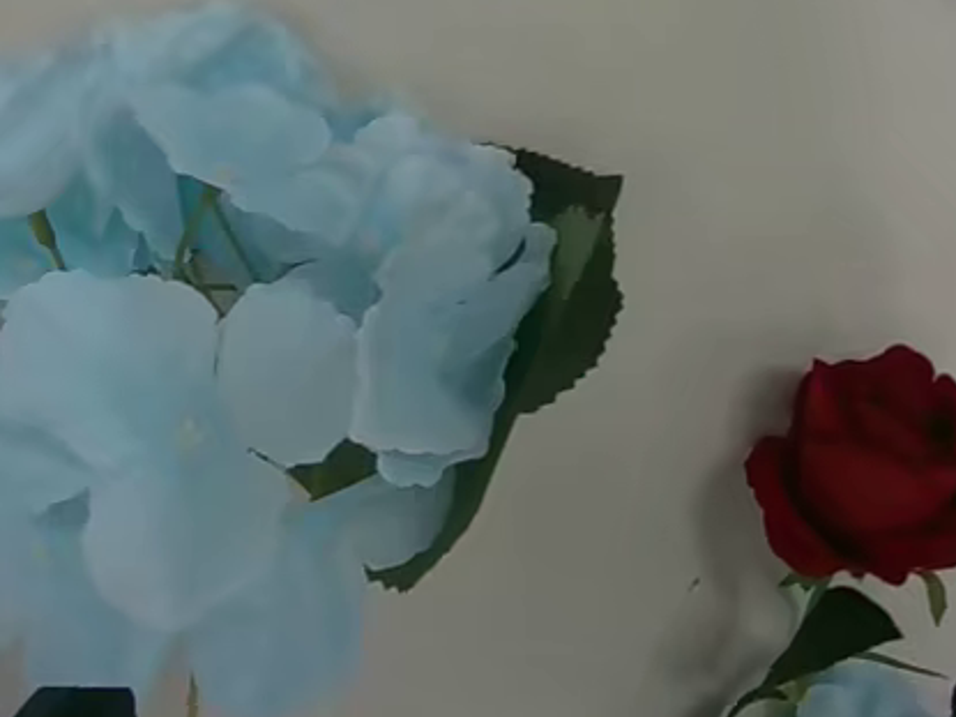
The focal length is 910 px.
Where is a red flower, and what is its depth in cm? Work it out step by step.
Position in the image: (892, 464)
Endpoints: (856, 361), (900, 580)
Size in the image = sqrt((900 - 856)^2 + (580 - 361)^2) = 223 px
Physical size ≈ 7.6 cm
Depth = focal length * physical size / size in the image = 910 * 7.6 / 223 = 31.0 cm
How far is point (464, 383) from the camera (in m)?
0.170
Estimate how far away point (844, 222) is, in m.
0.343
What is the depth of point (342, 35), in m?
0.247
